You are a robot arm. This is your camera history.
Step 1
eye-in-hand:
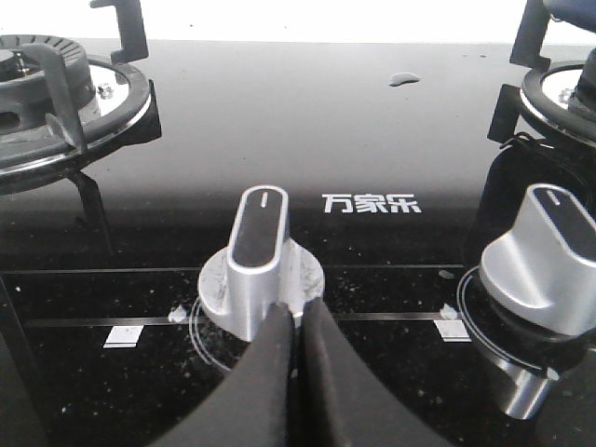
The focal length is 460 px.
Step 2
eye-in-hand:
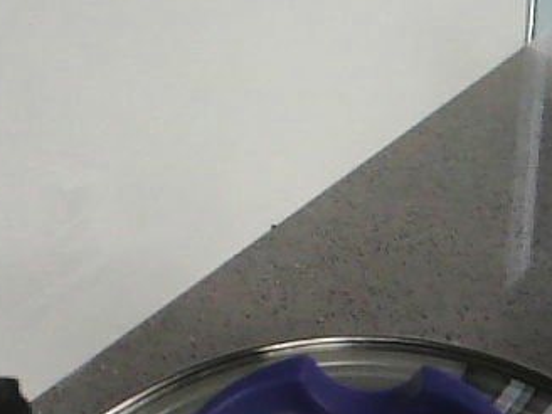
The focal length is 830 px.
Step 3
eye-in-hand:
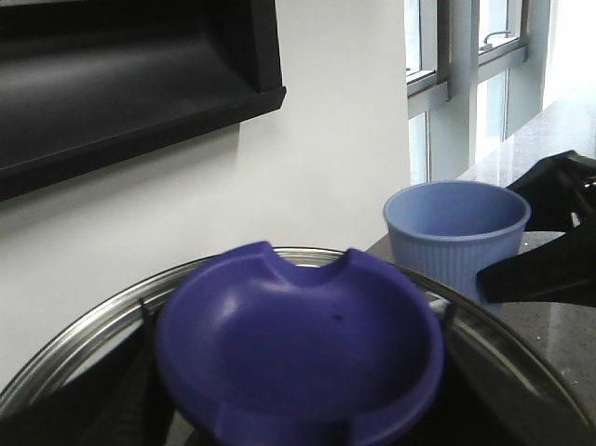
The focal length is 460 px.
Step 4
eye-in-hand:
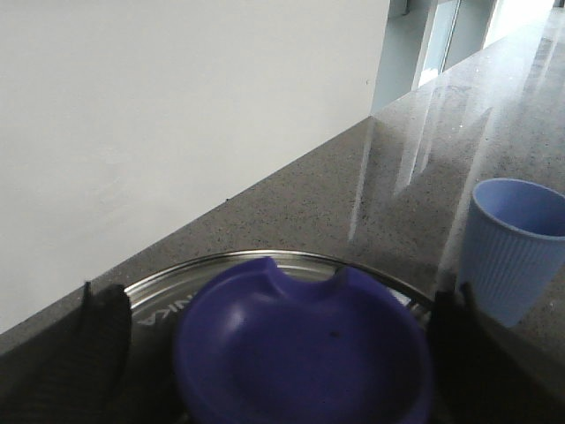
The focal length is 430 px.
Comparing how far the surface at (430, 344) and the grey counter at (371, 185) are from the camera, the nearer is the surface at (430, 344).
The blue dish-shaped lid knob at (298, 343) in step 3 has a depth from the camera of 108mm.
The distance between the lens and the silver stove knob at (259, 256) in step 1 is 131mm.
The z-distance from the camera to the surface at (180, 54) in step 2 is 442mm.
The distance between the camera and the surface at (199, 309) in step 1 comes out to 179mm.
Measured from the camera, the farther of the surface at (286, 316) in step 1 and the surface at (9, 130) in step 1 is the surface at (9, 130) in step 1.
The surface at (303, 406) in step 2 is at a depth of 157mm.
